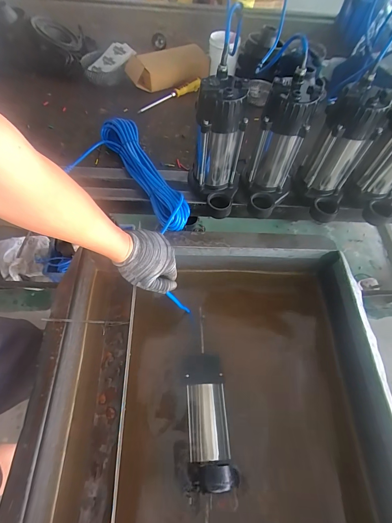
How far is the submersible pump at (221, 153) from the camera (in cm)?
54.9
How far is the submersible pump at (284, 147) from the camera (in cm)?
54.9
